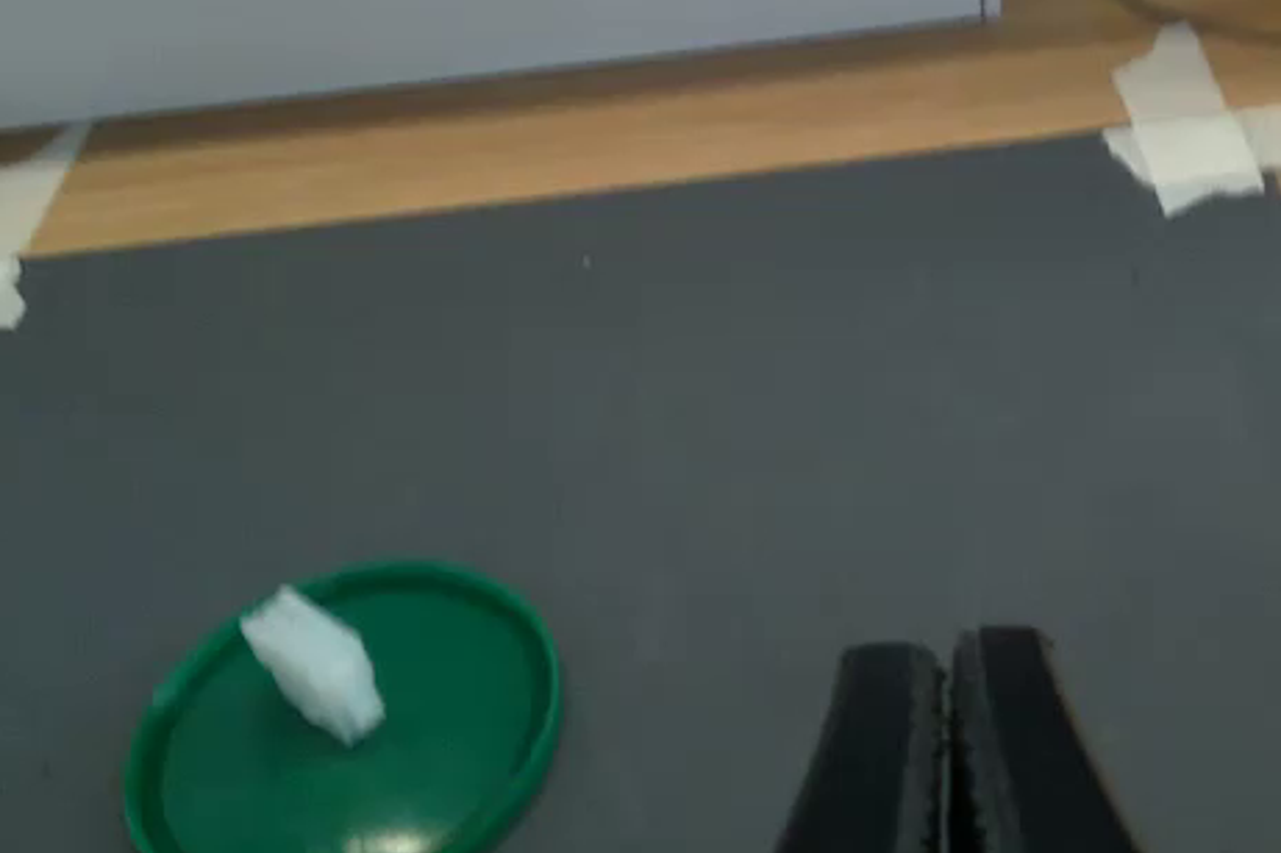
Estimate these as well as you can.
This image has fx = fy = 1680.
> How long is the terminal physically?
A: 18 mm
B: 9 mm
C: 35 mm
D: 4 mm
C
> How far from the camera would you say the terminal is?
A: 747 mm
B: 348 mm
B
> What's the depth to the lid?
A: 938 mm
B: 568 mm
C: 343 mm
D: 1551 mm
C
